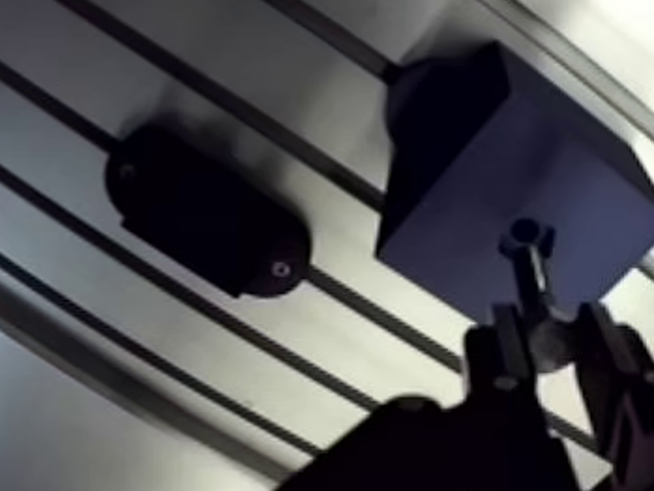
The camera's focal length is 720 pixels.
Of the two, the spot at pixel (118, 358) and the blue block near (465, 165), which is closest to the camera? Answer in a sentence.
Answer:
Between the blue block near (465, 165) and the spot at pixel (118, 358), the nearer to the camera turns out to be the blue block near (465, 165).
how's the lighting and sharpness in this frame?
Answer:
The image is soft and blurry, with dark objects against a brighter, unevenly lit surface.
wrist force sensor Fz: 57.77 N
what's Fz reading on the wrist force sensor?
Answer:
Fz is reading 57.77 N.
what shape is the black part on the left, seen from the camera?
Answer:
It's elongated with rounded ends.
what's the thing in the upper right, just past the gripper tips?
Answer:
a dark blue box-like block
